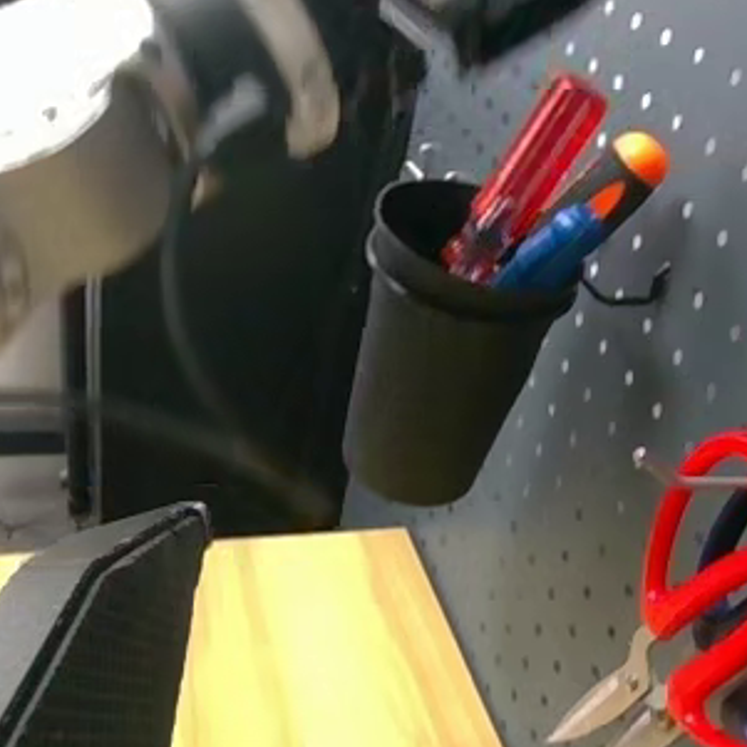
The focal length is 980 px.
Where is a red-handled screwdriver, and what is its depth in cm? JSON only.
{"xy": [524, 167], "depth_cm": 33.5}
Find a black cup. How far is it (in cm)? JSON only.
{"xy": [445, 346], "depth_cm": 34.4}
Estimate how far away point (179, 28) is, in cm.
24.3
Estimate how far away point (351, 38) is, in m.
0.268
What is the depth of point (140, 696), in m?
0.085
